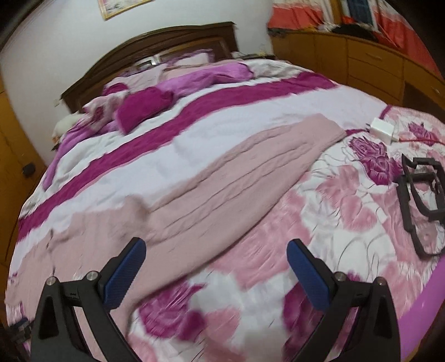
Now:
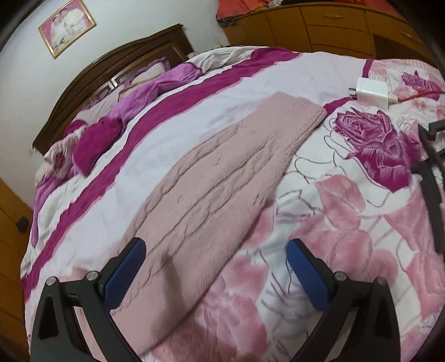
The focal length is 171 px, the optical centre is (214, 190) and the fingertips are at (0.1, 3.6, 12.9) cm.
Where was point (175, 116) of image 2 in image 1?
[237, 106]
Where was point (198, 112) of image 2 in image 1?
[258, 109]
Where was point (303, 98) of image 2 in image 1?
[334, 122]
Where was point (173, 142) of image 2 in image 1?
[240, 123]
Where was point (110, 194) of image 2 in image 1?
[169, 149]
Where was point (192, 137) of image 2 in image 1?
[258, 124]
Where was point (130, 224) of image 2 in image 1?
[199, 171]
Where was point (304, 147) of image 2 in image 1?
[329, 149]
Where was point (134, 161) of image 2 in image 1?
[202, 128]
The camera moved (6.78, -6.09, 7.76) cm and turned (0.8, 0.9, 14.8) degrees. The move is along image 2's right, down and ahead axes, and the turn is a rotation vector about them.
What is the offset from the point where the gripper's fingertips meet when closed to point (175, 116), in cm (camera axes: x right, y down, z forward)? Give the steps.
Match in image 1: (237, 106)
Lens distortion: too large to triangulate
Depth by eye ≈ 28.2 cm
Right of the camera ≈ -7.1 cm
Down from the camera ≈ -13.4 cm
From the fingertips = (right, down, depth) - fingertips = (-7.1, -13.4, 28.2) - (0.1, 3.6, 12.9) = (-7.2, -17.0, 15.3) cm
Between the fingers? no
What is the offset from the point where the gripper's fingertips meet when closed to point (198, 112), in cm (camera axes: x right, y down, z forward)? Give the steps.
Match in image 1: (258, 109)
Lens distortion: too large to triangulate
Depth by eye ≈ 25.1 cm
Right of the camera ≈ -2.6 cm
Down from the camera ≈ -12.4 cm
From the fingertips = (right, down, depth) - fingertips = (-2.6, -12.4, 25.1) - (0.1, 3.6, 12.9) = (-2.7, -16.0, 12.2) cm
Between the fingers? no
